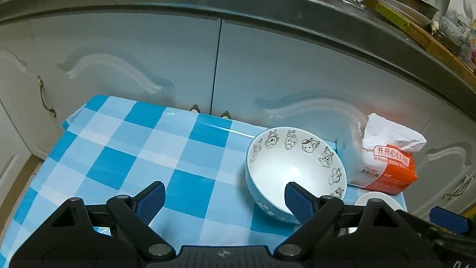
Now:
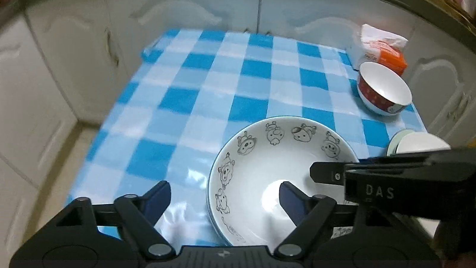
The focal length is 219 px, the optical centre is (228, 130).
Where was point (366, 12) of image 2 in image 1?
[372, 92]
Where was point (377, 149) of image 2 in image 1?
out of view
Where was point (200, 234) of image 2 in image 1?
out of view
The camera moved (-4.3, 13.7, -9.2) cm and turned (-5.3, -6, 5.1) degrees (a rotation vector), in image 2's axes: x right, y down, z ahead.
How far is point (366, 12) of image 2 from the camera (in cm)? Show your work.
In image 1: (372, 92)
Lens distortion: too large to triangulate
Depth: about 33.3 cm
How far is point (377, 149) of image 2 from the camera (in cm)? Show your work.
In image 1: out of view, so can't triangulate
Depth: about 27.3 cm
